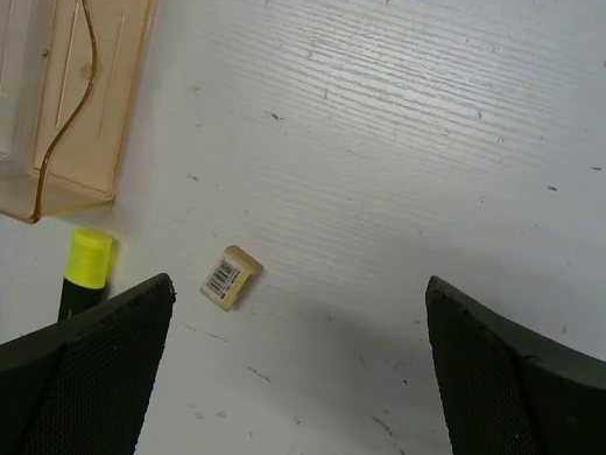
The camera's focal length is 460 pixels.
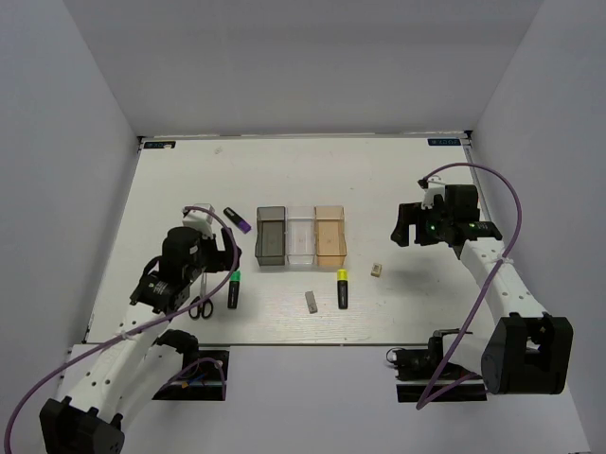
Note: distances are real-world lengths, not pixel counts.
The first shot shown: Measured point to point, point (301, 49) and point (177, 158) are 9.7 cm apart.
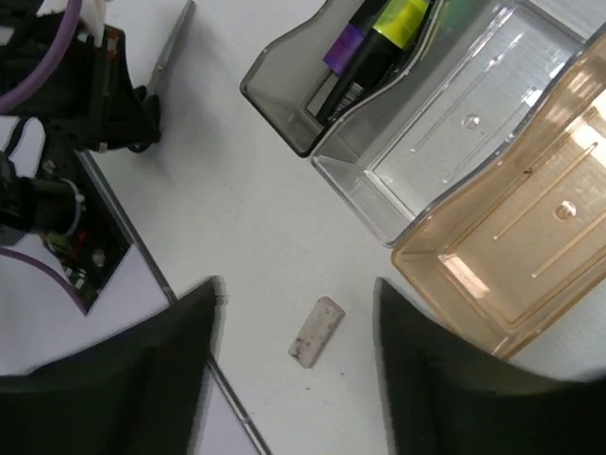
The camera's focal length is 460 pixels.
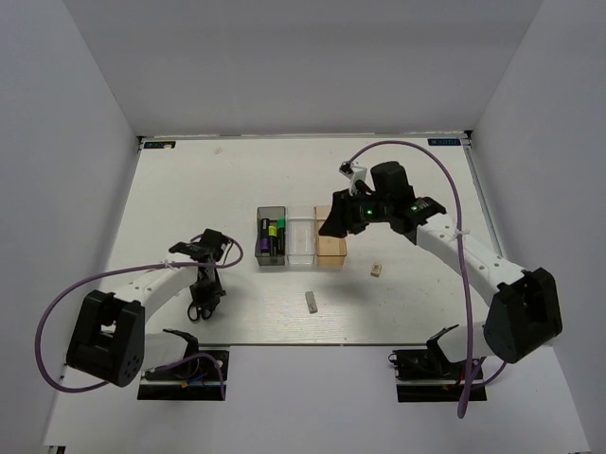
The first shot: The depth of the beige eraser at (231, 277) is 26.2 cm.
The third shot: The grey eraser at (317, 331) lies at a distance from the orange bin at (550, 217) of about 17.7 cm.
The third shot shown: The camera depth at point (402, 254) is 25.5 cm.
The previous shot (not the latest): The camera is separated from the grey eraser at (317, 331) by 34.2 cm.
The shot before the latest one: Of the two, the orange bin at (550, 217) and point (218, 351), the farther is point (218, 351).
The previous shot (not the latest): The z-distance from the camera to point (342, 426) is 34.0 cm.
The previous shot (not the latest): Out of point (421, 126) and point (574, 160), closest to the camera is point (574, 160).
